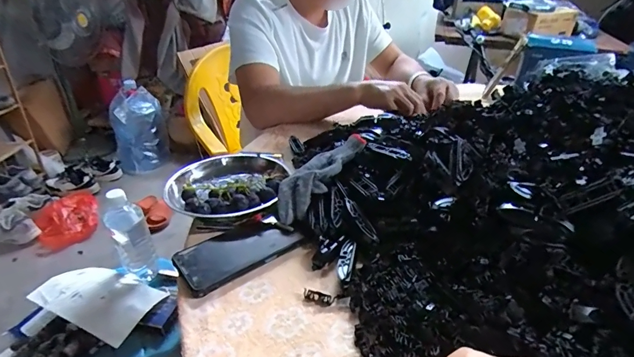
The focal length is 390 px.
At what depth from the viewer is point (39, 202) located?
1982mm

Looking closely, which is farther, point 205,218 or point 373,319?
point 205,218

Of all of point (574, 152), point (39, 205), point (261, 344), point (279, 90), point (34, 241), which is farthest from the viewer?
point (39, 205)

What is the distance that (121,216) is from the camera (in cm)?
77.3

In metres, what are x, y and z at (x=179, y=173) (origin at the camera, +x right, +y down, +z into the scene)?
(-0.219, -0.008, 0.614)

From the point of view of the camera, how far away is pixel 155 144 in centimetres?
242.3

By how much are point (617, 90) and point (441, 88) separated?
42.6cm

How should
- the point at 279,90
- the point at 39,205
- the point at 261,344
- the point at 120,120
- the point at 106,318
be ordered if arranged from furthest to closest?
the point at 120,120, the point at 39,205, the point at 279,90, the point at 106,318, the point at 261,344

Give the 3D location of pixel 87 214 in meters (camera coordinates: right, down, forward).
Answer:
(-1.109, 0.176, 1.872)

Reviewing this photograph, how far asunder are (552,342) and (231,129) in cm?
145.0

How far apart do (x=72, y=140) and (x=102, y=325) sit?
2263mm

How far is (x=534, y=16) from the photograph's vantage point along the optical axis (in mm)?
1956

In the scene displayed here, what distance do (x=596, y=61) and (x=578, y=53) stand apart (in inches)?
1.61

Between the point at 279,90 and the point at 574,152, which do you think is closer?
the point at 574,152

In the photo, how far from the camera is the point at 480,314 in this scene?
1.208ft

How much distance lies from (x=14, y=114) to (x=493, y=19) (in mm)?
2742

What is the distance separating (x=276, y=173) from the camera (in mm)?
595

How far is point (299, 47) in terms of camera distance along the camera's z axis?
3.357 ft

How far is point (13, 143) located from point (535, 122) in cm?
272.9

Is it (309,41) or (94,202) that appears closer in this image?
(309,41)

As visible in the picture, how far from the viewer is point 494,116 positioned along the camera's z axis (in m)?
0.506

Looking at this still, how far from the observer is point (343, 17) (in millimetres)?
1085

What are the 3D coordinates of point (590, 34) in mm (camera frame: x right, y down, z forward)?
(1552, -816, 2197)
